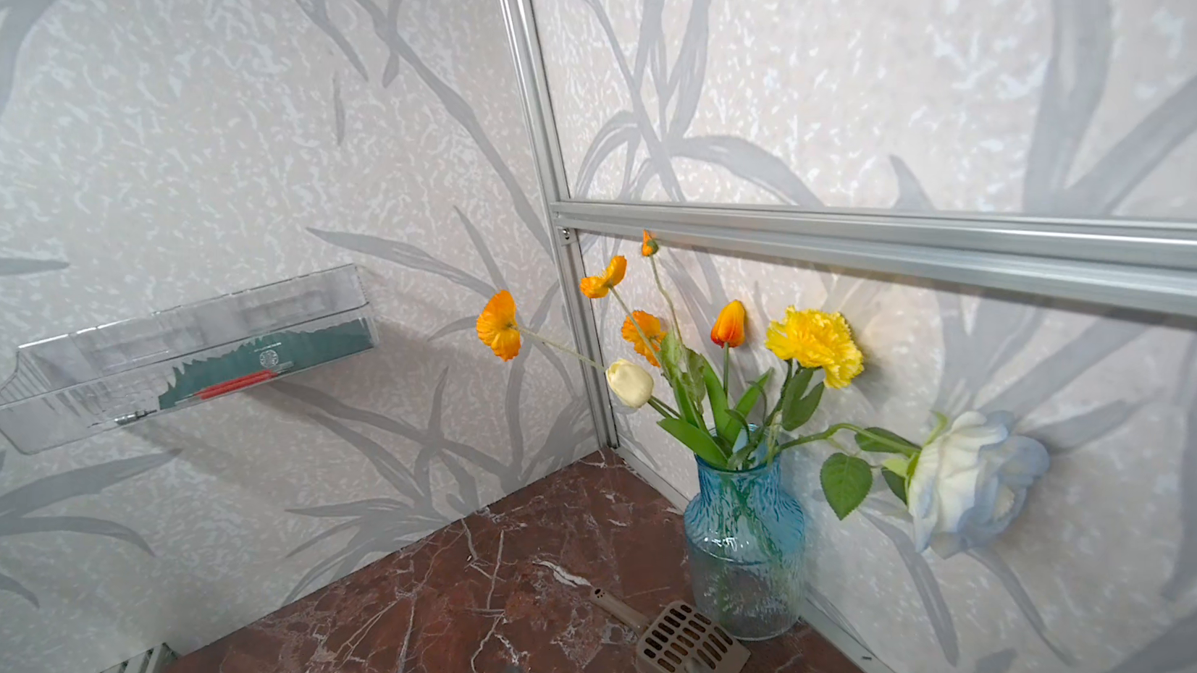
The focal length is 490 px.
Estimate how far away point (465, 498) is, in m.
0.847
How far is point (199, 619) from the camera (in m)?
0.710
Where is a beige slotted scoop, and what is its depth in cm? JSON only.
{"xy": [678, 638], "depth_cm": 52.0}
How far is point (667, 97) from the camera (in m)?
0.484
